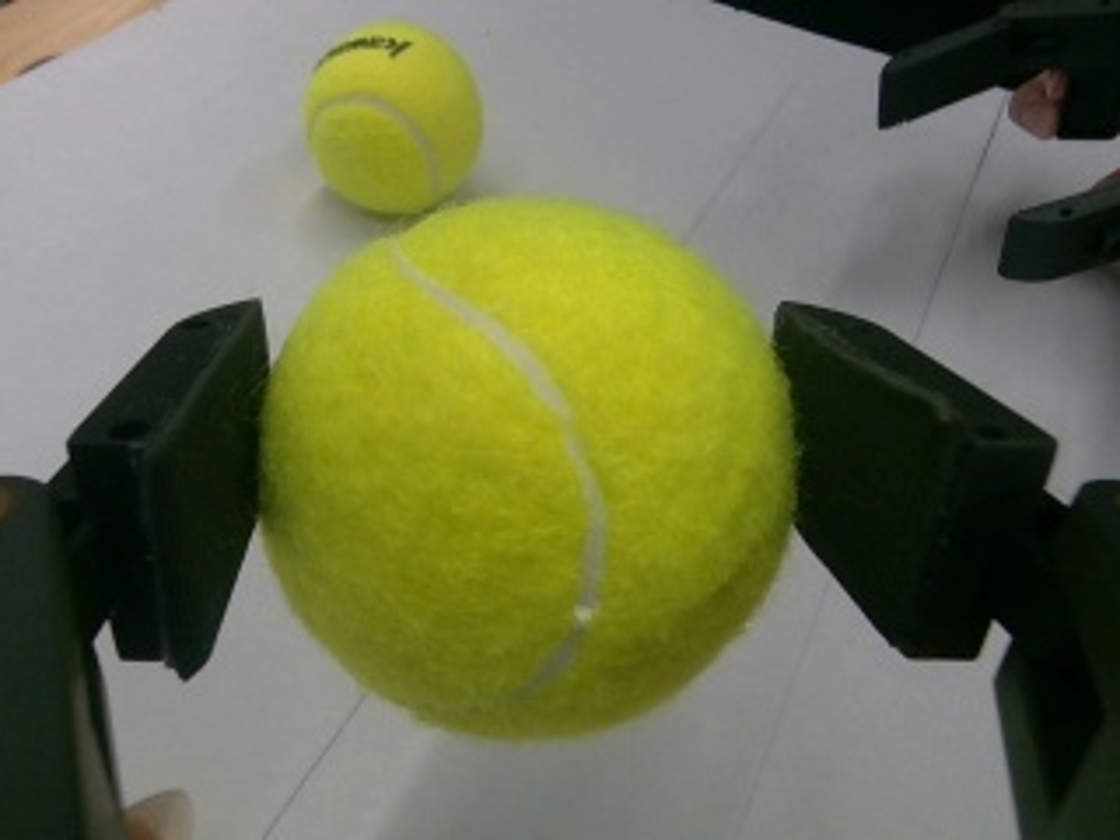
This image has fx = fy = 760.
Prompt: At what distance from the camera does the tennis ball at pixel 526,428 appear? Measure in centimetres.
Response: 8.1 cm

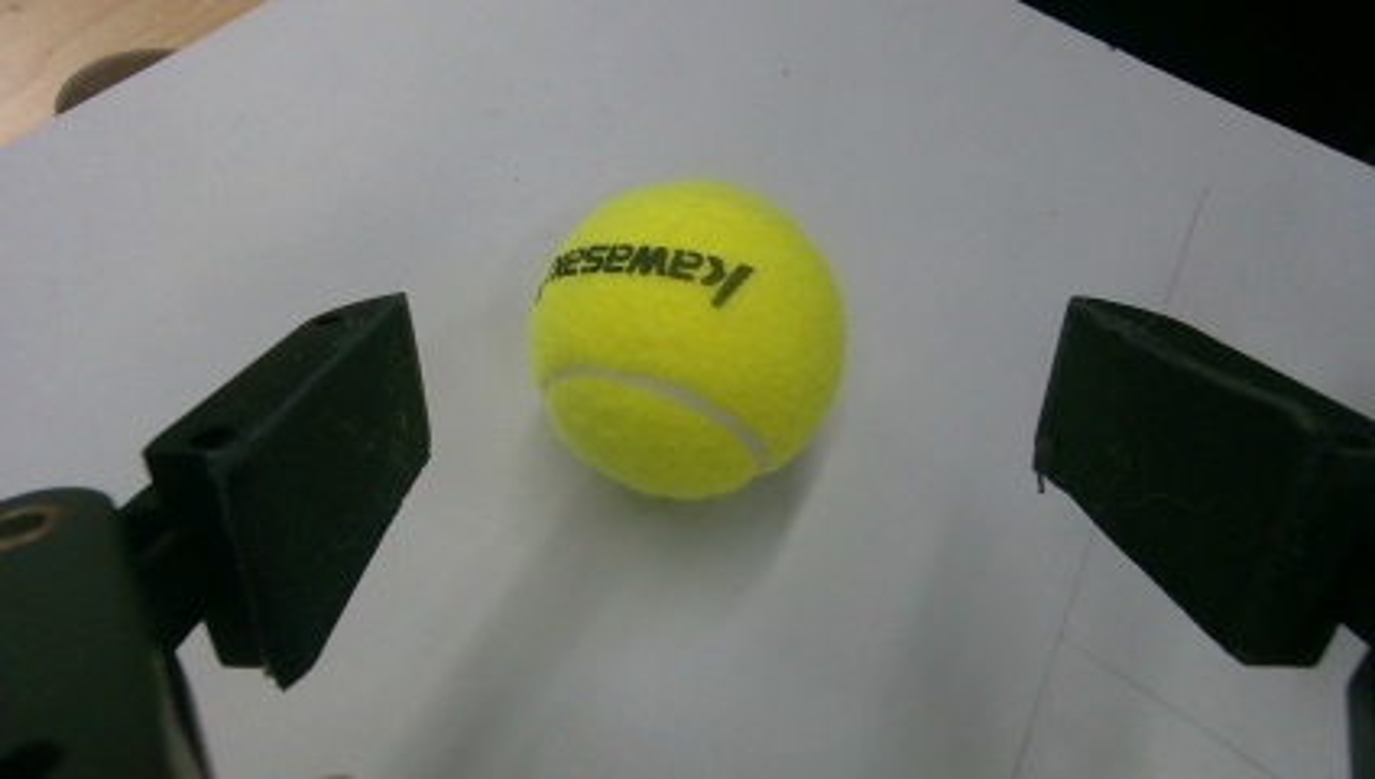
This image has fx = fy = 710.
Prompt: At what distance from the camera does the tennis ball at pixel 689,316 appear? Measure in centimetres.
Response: 12.1 cm

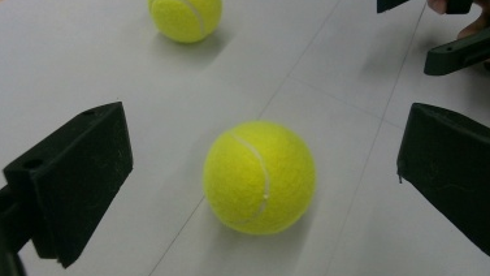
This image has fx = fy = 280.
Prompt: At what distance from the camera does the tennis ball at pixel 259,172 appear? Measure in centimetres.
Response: 14.0 cm

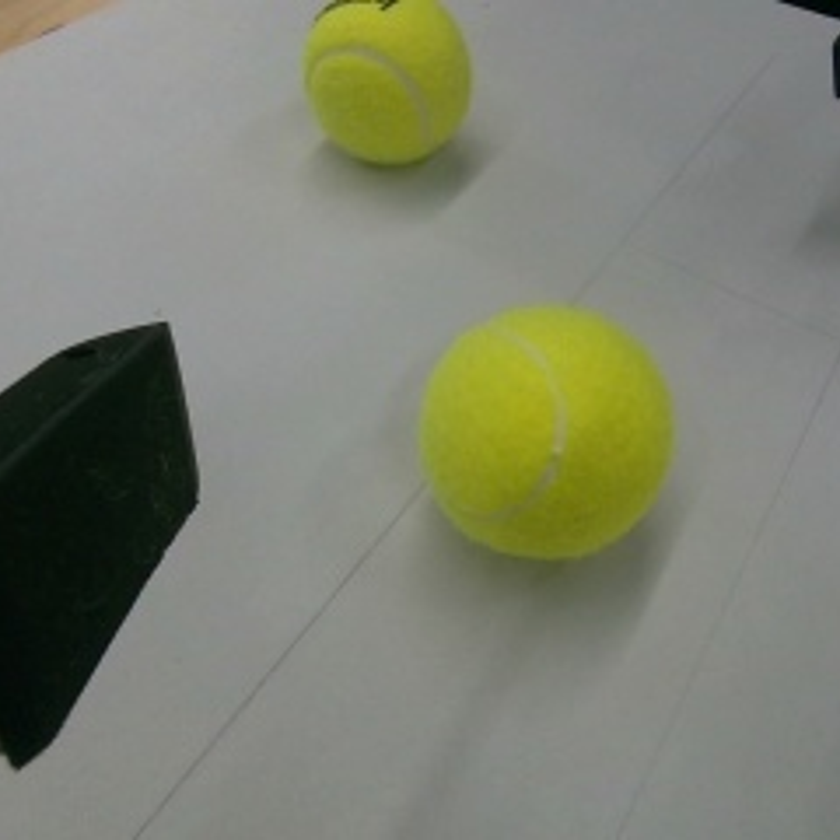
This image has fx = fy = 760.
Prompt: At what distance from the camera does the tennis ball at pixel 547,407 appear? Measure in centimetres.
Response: 17.2 cm

